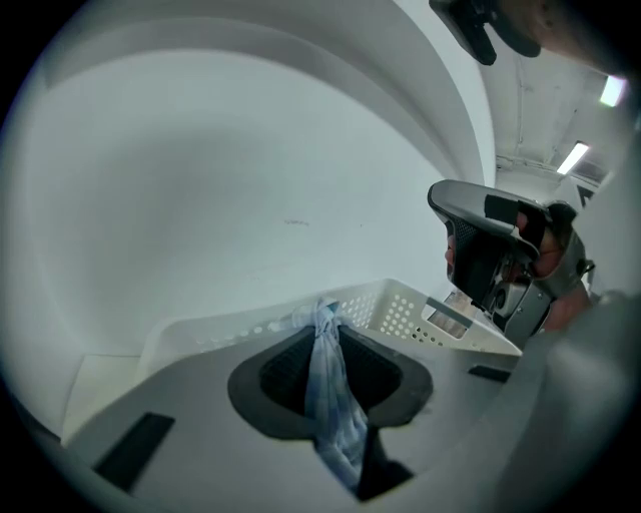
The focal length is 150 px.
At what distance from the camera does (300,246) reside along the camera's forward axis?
11.37 inches

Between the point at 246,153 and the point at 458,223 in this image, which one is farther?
the point at 246,153

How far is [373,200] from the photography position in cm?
35.7

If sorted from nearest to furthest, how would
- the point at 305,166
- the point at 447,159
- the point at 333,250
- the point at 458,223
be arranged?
1. the point at 458,223
2. the point at 305,166
3. the point at 333,250
4. the point at 447,159

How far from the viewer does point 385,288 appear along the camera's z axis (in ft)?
0.835

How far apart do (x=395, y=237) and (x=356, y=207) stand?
0.699 ft

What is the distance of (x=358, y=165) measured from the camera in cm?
29.7

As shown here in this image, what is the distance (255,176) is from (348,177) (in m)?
0.185

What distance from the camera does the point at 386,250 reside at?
1.504 ft

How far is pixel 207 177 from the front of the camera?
0.167 meters

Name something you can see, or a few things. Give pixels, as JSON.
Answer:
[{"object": "pale checked cloth", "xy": [333, 402]}]

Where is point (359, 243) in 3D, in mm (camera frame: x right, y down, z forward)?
(92, -30, 377)

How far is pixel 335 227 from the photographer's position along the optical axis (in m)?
0.319

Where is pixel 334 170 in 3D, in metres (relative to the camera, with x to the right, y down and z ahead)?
(0.022, -0.166, 0.272)

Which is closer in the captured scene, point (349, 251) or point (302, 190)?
point (302, 190)

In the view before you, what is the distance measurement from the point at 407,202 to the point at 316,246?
35.8cm

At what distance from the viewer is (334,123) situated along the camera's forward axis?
0.770 ft

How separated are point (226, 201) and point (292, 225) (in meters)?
0.116
